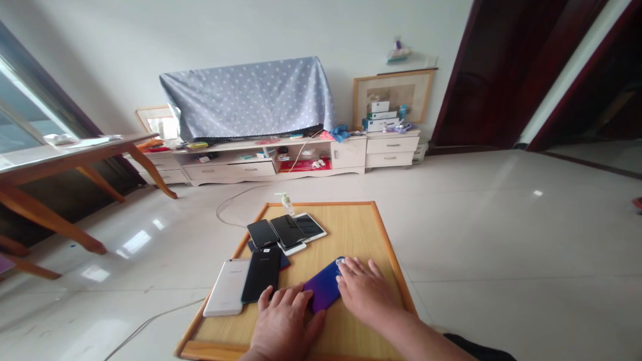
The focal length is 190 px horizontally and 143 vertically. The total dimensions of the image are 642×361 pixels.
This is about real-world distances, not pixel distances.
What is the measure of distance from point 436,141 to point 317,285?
2490 millimetres

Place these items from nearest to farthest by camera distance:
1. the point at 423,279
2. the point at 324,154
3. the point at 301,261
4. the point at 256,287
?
the point at 256,287 → the point at 301,261 → the point at 423,279 → the point at 324,154

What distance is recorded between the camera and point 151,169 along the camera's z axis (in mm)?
1569

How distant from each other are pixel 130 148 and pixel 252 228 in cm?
156.3

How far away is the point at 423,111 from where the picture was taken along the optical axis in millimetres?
2021

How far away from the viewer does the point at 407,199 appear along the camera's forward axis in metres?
1.646

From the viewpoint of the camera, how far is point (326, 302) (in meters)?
0.377

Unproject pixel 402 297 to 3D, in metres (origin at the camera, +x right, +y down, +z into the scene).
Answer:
(0.164, 0.318, 0.384)

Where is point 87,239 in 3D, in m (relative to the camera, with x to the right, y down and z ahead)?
(-1.763, 0.596, 1.325)

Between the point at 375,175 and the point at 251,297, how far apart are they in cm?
179.2

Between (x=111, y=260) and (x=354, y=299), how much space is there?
1.873m

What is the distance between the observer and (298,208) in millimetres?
723

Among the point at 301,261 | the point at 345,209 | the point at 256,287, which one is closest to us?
the point at 256,287

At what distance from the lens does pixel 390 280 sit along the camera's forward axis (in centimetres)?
42.6

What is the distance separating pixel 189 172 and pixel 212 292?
2.074 meters

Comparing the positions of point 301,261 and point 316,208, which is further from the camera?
point 316,208

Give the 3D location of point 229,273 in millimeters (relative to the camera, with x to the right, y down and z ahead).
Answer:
(-229, 309, 453)

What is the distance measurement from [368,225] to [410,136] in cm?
149.8

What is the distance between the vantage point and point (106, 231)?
140.0 centimetres

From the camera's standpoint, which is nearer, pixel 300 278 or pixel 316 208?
pixel 300 278

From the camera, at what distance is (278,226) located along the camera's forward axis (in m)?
0.636

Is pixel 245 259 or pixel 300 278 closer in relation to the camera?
pixel 300 278

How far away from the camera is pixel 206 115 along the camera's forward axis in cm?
175.4
